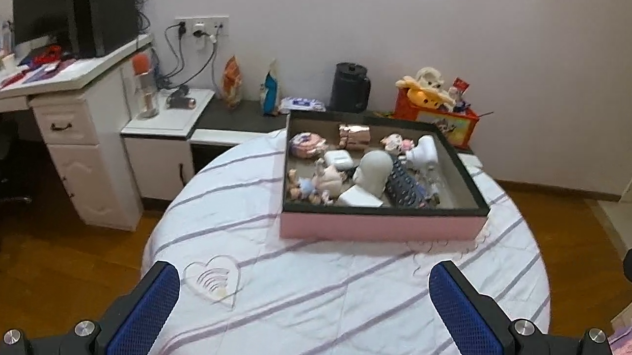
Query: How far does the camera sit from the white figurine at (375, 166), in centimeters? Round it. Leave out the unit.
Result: 41
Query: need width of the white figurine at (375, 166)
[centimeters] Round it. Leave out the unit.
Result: 5
